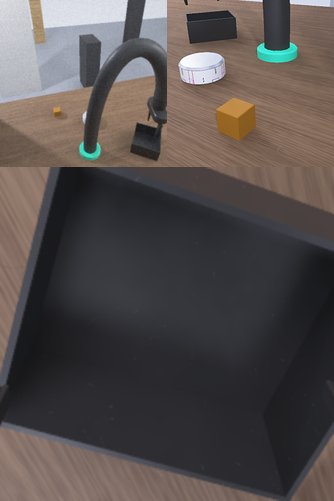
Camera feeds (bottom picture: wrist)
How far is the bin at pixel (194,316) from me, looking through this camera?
About 23.0 cm.
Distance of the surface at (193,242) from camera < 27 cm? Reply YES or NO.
YES.
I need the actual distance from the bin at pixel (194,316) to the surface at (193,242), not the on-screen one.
About 3.7 cm.
